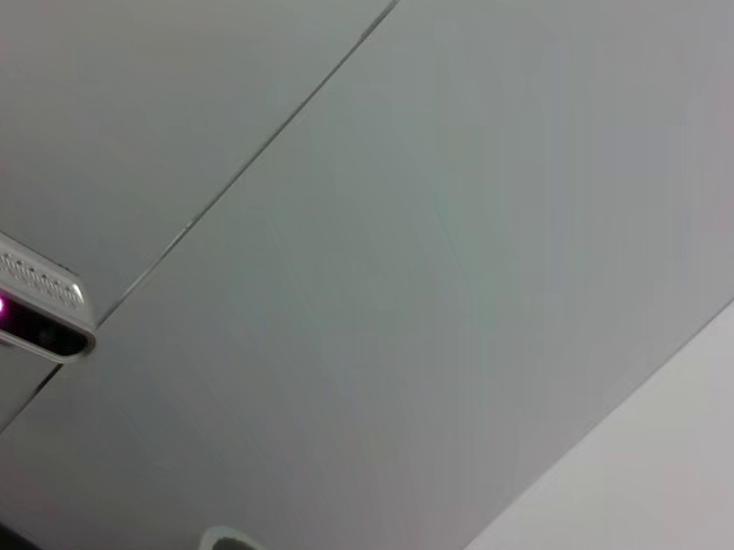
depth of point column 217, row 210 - 24.5 inches
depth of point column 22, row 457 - 26.3 inches
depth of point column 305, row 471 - 27.9 inches
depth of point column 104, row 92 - 22.9 inches
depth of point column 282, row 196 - 24.6 inches
